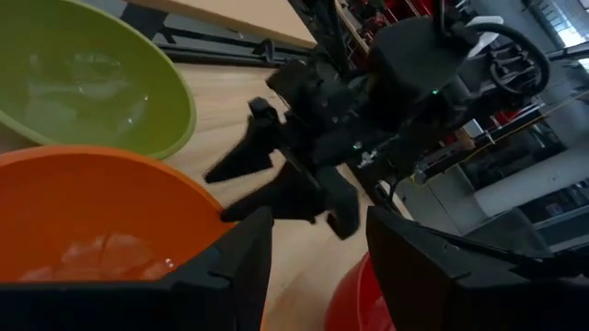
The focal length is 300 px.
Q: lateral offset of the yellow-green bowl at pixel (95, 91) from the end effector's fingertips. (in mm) left by 235 mm
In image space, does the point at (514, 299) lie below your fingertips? yes
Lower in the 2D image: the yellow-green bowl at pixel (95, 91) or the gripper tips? the gripper tips
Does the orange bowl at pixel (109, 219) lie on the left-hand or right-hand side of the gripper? left
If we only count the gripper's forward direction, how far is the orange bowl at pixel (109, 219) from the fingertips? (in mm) 128 mm
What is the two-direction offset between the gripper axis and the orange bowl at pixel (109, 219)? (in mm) left by 173 mm, then down by 73 mm
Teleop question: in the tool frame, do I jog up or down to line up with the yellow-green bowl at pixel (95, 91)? up
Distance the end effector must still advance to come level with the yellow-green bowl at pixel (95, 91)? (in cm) 24.0 cm
